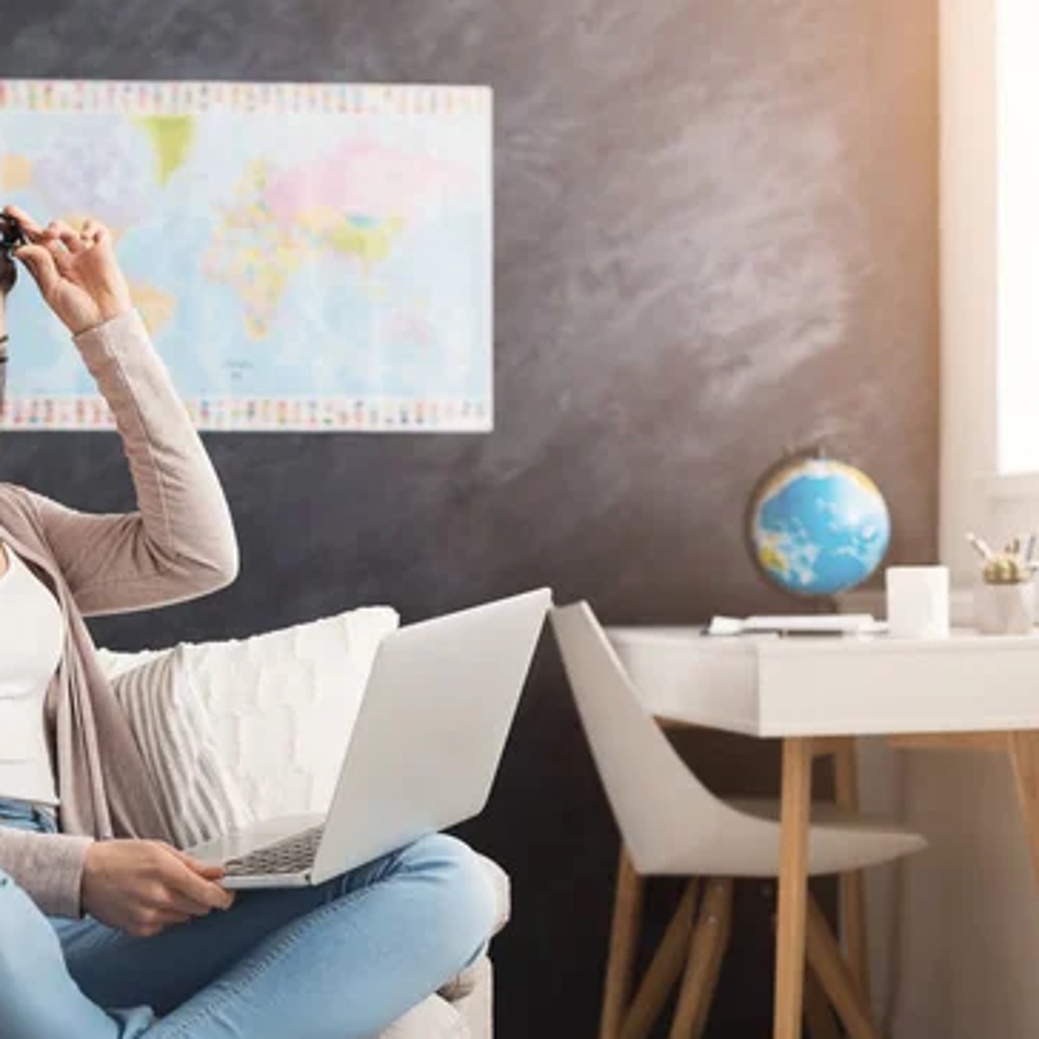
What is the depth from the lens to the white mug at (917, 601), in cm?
290.6
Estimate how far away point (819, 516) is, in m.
3.37
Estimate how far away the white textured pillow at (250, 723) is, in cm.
256.1
